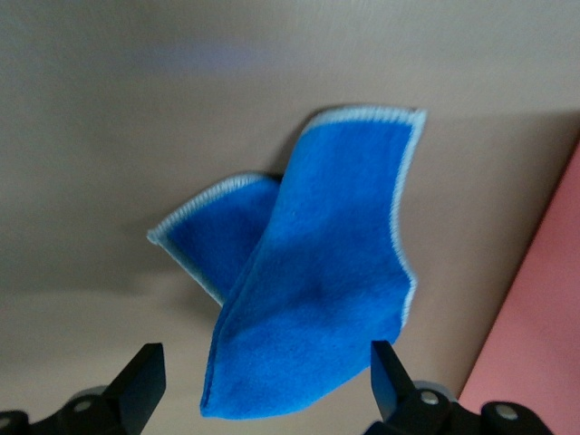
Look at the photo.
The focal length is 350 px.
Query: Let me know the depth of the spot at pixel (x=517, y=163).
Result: 188mm
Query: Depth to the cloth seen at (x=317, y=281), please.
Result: 181mm
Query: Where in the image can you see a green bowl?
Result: I can't tell, because I don't see any green bowl.
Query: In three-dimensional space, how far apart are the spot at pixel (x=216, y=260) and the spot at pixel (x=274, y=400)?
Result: 76mm
